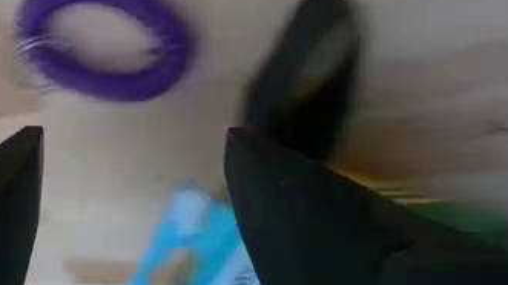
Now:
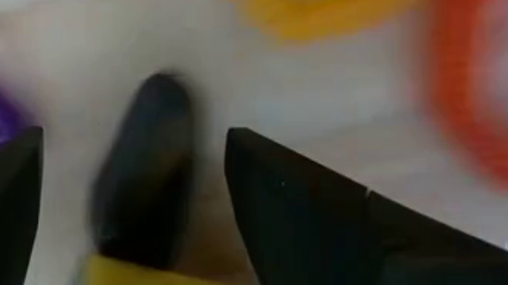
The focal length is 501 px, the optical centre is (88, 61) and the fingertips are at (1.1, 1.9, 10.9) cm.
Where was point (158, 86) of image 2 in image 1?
out of view
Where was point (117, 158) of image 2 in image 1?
[278, 61]
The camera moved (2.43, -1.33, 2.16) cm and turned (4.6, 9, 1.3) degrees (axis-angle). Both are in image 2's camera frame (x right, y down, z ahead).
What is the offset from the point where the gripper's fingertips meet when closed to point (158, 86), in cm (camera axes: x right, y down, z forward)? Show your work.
In image 1: out of view, so can't triangulate
Estimated depth ~ 12.0 cm
Right of the camera = (x - centre x) * depth / focal length = (158 - 88) * 12.0 / 501 = 1.7 cm
Down from the camera = (y - centre y) * depth / focal length = (86 - 61) * 12.0 / 501 = 0.6 cm
From the fingertips = (right, down, depth) - fingertips = (1.7, 0.6, 12.0) - (1.1, 1.9, 10.9) = (0.6, -1.3, 1.1) cm
Is that point where the fingertips would close? maybe
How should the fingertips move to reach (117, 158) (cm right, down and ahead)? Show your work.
In image 1: (278, 61)
Lens distortion: small
Without the rotation = (278, 61) rotated by (-4.6, -9, -1.3) degrees = (193, 97)
Shift in x = 193 - 117 = 76 px
Pixels from centre = 193 - 88 = 105 px
Depth = (focal length * move right - pixels from centre * move ahead) / shift = (501 * 2.43 - 105 * 2.16) / 76 = (1217.43 - 226.8) / 76 = 990.63 / 76 = 13.0 cm
Right of the camera = (x - centre x) * depth / focal length = (117 - 88) * 13.0 / 501 = 0.8 cm
Down from the camera = (y - centre y) * depth / focal length = (158 - 61) * 13.0 / 501 = 2.5 cm
From the fingertips = (right, down, depth) - fingertips = (0.8, 2.5, 13.0) - (1.1, 1.9, 10.9) = (-0.3, 0.6, 2.1) cm
Is that point where the fingertips would close? no
